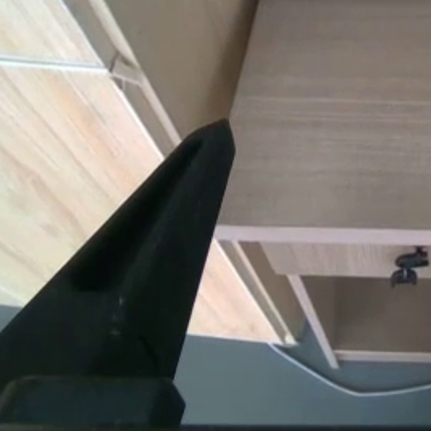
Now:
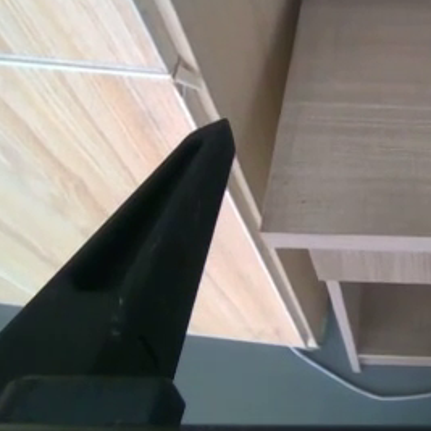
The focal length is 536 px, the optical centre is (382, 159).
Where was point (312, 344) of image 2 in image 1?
[290, 340]
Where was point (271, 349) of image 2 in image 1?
[249, 346]
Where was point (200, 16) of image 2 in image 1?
[139, 11]
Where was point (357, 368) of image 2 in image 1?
[335, 364]
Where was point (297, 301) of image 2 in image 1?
[269, 297]
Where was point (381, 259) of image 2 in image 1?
[333, 251]
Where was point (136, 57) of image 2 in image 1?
[71, 51]
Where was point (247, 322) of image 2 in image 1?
[221, 318]
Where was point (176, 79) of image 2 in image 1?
[114, 74]
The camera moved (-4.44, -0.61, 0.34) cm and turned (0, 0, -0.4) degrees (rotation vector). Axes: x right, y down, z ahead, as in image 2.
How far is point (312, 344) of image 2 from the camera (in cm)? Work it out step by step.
Match in image 1: (290, 340)
Lens distortion: small
With the camera's turn undone = (290, 340) rotated by (0, 0, 0.4) degrees = (289, 339)
Disparity in x = 289 - 312 = -23 px
Pixels from centre = 289 - 382 = -93 px
Depth = (focal length * move right - pixels from centre * move ahead) / disparity = (536 * (-4.44) - (-93) * 0.34) / (-23) = (-2379.84 - (-31.62)) / (-23) = -2348.22 / (-23) = 102.1 cm
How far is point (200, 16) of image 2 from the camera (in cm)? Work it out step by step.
Match in image 1: (139, 11)
Lens distortion: small
With the camera's turn undone = (139, 11) rotated by (0, 0, 0.4) degrees = (140, 9)
Disparity in x = 140 - 200 = -60 px
Pixels from centre = 140 - 382 = -242 px
Depth = (focal length * move right - pixels from centre * move ahead) / disparity = (536 * (-4.44) - (-242) * 0.34) / (-60) = (-2379.84 - (-82.28)) / (-60) = -2297.56 / (-60) = 38.3 cm
